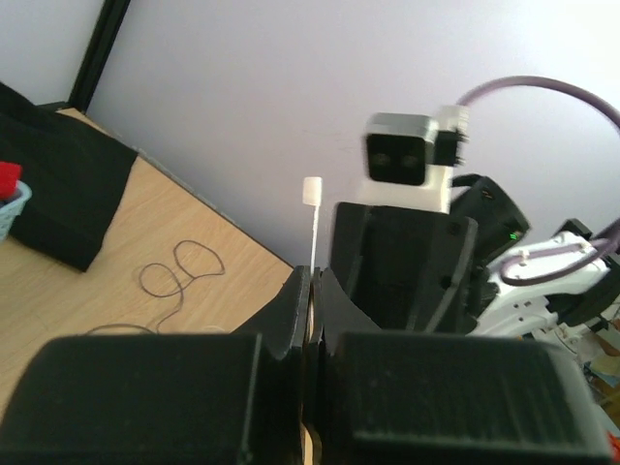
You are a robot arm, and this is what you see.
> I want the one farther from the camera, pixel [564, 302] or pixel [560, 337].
pixel [560, 337]
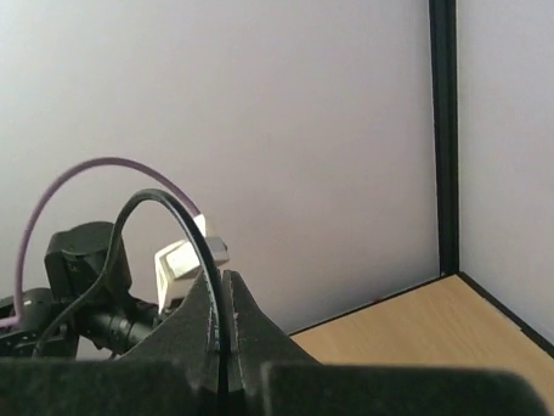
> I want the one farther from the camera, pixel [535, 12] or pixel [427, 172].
pixel [427, 172]
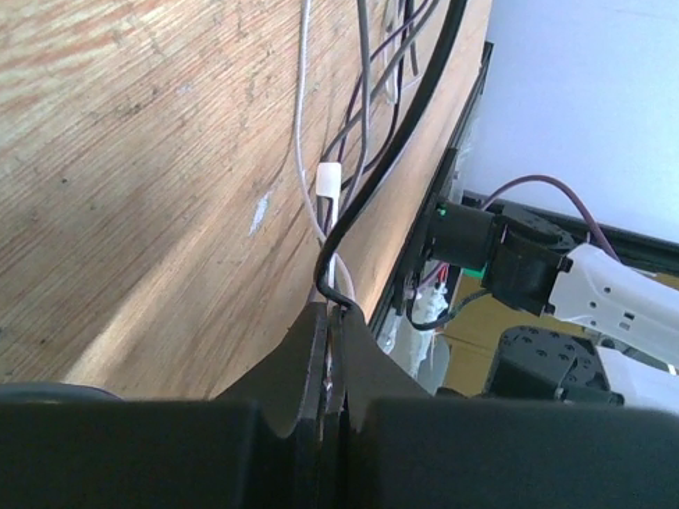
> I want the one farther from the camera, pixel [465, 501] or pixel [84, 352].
pixel [84, 352]
